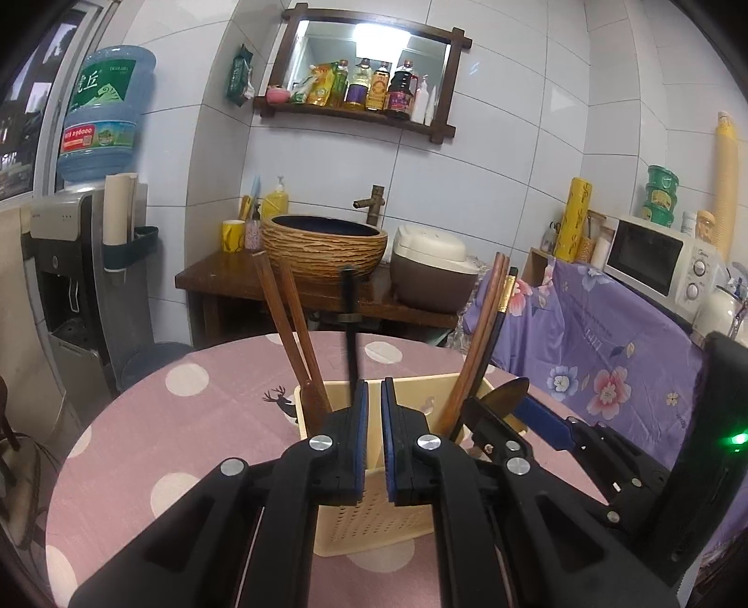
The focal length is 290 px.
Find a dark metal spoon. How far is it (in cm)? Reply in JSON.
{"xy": [507, 393], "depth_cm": 15.5}
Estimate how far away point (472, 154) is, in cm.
97.6
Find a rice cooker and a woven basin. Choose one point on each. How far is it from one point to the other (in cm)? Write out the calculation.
Rice cooker: pixel (429, 267), depth ≈ 65.5 cm
Woven basin: pixel (327, 239), depth ≈ 67.2 cm
Difference in the image plane ≈ 25.3 cm
Depth difference = 67.2 - 65.5 = 1.7 cm
Total distance = √(difference in the image plane² + depth difference²) = √(25.3² + 1.7²) = 25.4 cm
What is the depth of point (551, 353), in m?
0.81
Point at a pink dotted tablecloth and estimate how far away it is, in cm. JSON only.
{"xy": [187, 421], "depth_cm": 27.4}
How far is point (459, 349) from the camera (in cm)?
76.1
